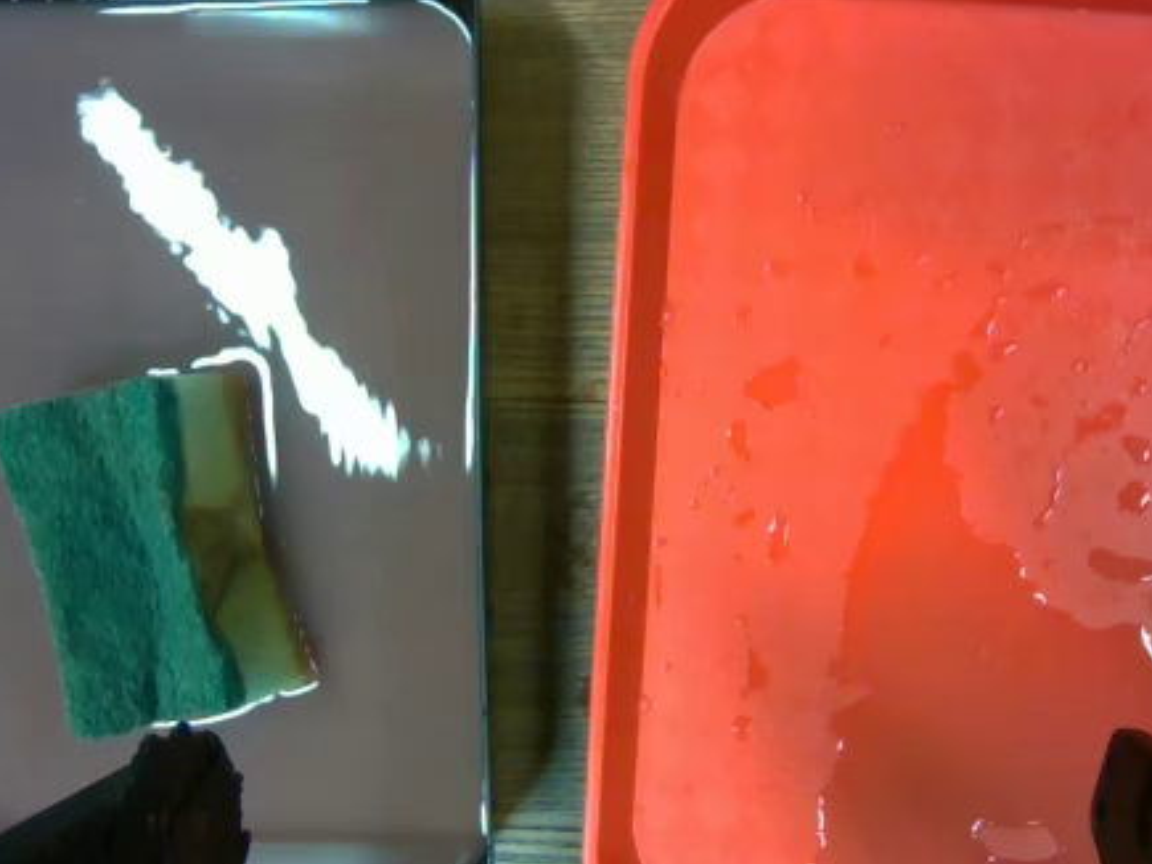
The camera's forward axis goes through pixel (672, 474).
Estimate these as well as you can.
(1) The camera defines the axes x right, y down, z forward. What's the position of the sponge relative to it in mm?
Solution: (-138, -4, 217)
